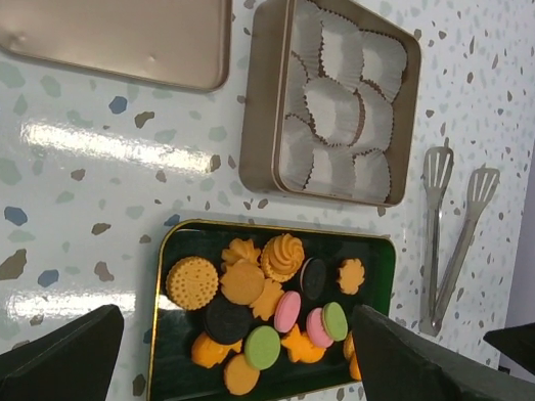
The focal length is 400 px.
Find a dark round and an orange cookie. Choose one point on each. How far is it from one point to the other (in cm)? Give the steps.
Dark round: pixel (228, 320), depth ≈ 36.6 cm
Orange cookie: pixel (242, 281), depth ≈ 36.7 cm
Gap across the image ≈ 3.8 cm
Depth gap = 36.7 - 36.6 = 0.1 cm
Straight-line distance = sqrt(gap across the image^2 + depth gap^2) = sqrt(3.8^2 + 0.1^2) = 3.8 cm
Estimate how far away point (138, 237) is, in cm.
33.7
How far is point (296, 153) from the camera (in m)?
0.407
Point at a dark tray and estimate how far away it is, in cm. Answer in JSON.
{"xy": [185, 390], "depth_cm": 37.8}
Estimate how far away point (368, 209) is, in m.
0.500
